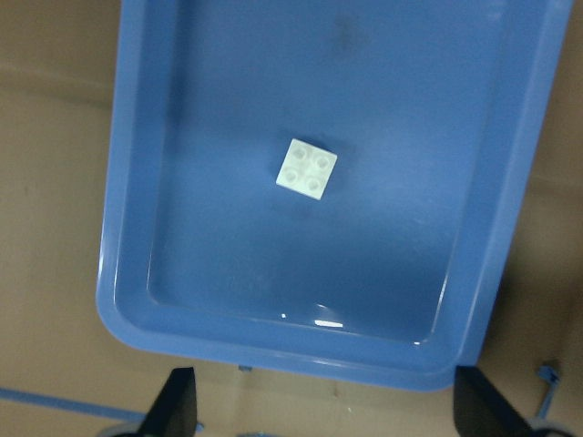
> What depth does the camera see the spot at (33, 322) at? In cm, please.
32.3
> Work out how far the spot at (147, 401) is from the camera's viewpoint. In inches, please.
13.3
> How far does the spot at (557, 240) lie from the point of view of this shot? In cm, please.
31.9
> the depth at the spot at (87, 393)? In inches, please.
13.2
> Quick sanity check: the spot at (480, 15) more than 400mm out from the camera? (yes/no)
No
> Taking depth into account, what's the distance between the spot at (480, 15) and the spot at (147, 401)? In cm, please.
37.8
